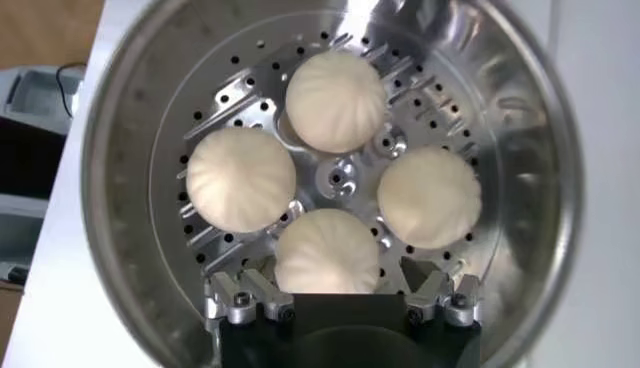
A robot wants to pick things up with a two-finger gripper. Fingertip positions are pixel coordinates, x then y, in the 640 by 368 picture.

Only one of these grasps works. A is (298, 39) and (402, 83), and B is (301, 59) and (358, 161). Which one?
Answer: B

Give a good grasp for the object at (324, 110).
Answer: [[278, 87], [389, 128]]

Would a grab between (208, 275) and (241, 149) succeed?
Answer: No

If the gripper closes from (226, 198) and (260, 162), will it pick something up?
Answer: No

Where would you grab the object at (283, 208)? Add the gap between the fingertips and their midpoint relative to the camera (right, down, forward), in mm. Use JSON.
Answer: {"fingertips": [[199, 229], [286, 134]], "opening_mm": 90, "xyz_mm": [-56, -5, 234]}

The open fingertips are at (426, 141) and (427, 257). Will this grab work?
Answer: Yes

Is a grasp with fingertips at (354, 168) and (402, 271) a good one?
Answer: No

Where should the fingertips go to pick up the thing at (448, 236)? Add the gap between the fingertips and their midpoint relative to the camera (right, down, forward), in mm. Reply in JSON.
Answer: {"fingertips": [[410, 140], [435, 257]], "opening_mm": 90, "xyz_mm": [75, 8, 251]}

